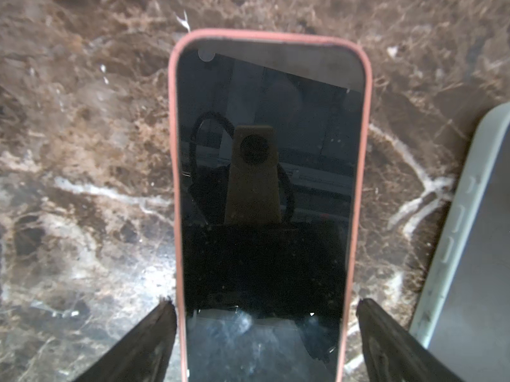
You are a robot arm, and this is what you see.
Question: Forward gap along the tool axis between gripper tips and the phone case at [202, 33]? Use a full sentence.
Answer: The gripper's remaining advance to be level with the phone case at [202, 33] is 3.6 cm.

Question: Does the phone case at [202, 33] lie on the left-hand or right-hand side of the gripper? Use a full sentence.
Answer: To reach the phone case at [202, 33], the hand has to go left.

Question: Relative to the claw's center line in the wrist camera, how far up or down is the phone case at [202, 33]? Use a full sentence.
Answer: In gripper coordinates, the vertical delta from the gripper's pointing axis to the phone case at [202, 33] is 10.1 cm up.

